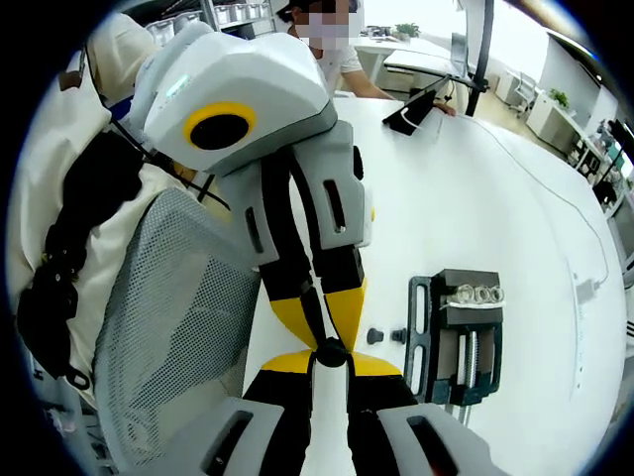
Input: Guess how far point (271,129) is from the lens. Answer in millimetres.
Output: 72mm
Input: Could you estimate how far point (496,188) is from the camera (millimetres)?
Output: 293mm
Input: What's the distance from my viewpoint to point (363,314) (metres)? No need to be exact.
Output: 0.23m
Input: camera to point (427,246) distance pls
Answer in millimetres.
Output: 258mm
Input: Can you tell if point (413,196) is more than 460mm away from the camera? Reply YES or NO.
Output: NO
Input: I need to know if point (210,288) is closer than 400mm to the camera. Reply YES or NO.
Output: YES
